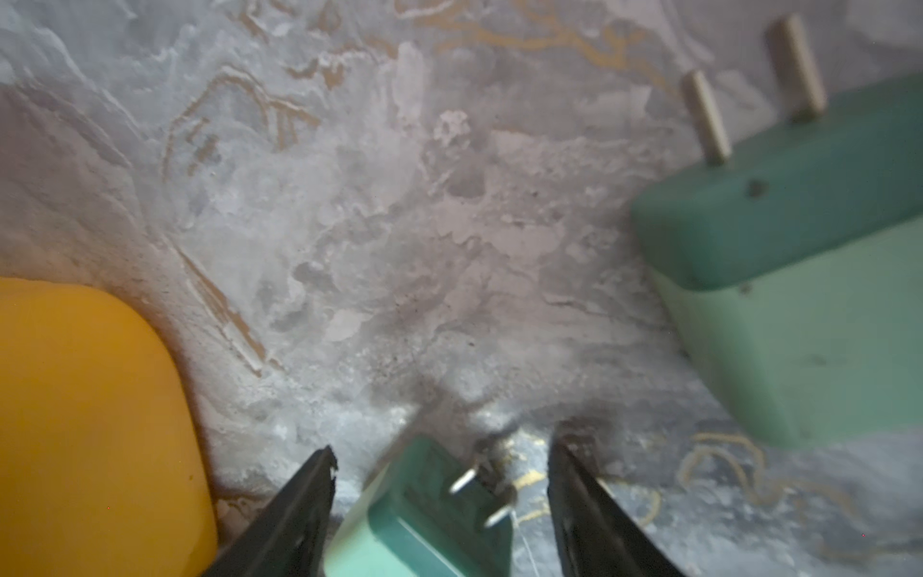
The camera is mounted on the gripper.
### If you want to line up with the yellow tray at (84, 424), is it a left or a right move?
Left, that's it.

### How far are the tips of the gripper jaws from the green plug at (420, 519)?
The gap is 0.6 inches.

